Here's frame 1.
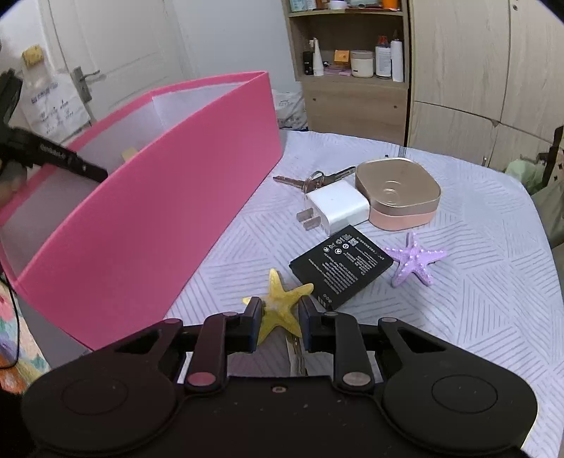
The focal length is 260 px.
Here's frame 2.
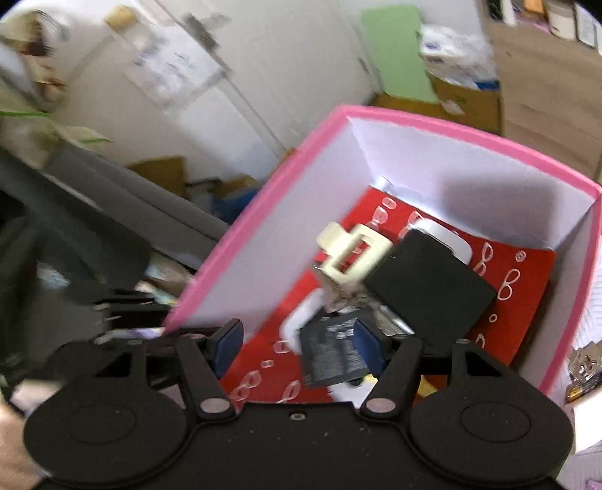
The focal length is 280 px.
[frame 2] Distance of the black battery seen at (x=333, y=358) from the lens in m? 0.200 metres
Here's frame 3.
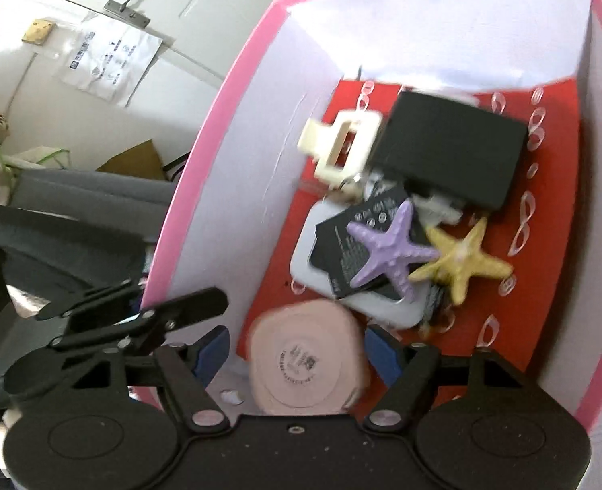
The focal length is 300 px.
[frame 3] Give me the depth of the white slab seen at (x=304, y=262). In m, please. 0.212 metres
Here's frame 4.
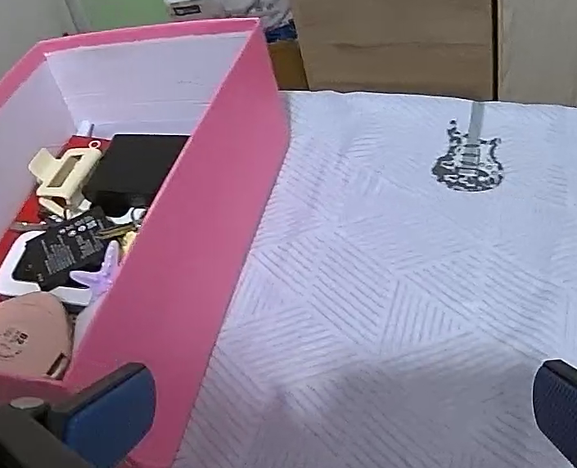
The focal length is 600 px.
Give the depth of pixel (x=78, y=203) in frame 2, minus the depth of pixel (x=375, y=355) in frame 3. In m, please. 0.346 metres
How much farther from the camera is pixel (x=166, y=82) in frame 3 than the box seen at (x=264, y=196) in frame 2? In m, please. 0.729 metres
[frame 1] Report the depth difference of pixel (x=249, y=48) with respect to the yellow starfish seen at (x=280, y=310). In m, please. 1.043 metres
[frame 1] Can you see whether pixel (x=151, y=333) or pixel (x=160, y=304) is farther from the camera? Pixel (x=160, y=304)
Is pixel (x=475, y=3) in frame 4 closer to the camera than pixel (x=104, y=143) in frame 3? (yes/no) No
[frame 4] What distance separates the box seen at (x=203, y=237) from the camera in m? 0.322 metres
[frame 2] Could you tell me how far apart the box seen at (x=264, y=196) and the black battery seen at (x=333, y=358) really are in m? 0.129 metres
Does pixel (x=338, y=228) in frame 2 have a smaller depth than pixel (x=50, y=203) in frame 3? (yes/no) Yes
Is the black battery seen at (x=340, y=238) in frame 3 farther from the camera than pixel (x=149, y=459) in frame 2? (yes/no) Yes
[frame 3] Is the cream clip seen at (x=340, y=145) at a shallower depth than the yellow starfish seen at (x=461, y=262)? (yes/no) No
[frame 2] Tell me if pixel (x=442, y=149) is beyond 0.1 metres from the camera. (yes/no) Yes
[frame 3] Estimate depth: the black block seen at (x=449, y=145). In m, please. 0.154 metres
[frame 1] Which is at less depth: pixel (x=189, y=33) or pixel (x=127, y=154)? Pixel (x=127, y=154)
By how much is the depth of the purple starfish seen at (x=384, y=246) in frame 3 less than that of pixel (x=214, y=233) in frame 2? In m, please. 0.664 metres
